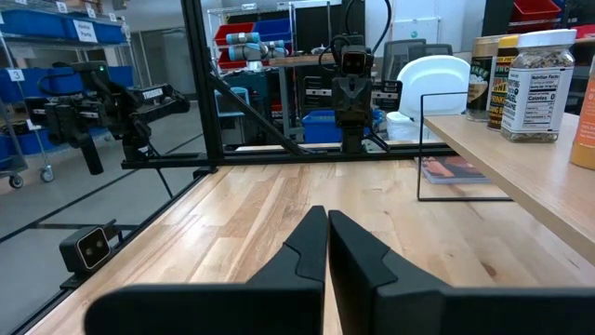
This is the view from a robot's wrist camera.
What's the distance from my viewpoint to the spot at (377, 87)? [feet] -> Approx. 1.9 ft
How much more distant from the viewpoint is the spot at (398, 56) than the spot at (284, 86)? [feet] -> Approx. 2.0 ft
Which is nearest the camera out of the spot at (11, 175) and the spot at (408, 69)? -> The spot at (408, 69)
depth from camera for the spot at (536, 147)
[feet] -> Approx. 1.0 ft
Compute the norm of the vector from the spot at (536, 147) to the spot at (178, 73). [feet] -> Approx. 15.8 ft
Can you measure the spot at (11, 175) to the spot at (377, 87)? [feet] -> Approx. 13.1 ft
